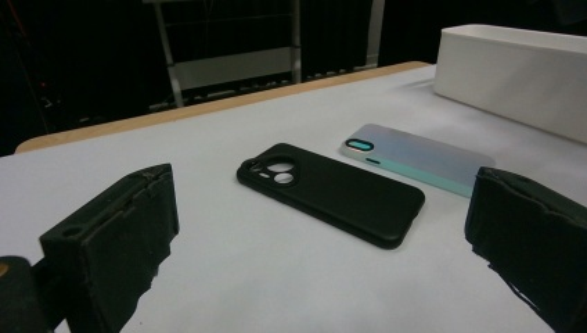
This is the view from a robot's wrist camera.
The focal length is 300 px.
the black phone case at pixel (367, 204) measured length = 16 centimeters
